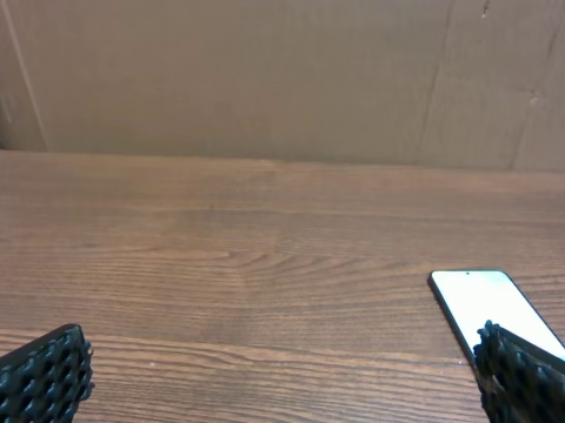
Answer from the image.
[request] What lateral correction lines the TCP up with the phone? Tell me briefly.
[reply] 18.2cm right.
[request] How far ahead of your fingertips is the phone, counting only the way the gripper faces? Tell me briefly.
[reply] Roughly 20.2cm ahead of the tips.
